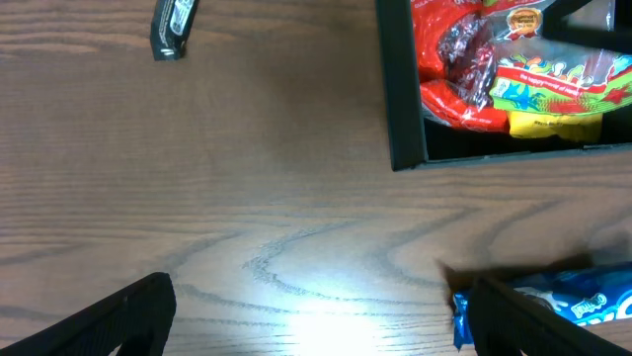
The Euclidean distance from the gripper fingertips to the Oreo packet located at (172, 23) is eleven inches.
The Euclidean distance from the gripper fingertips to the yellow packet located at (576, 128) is twelve inches.
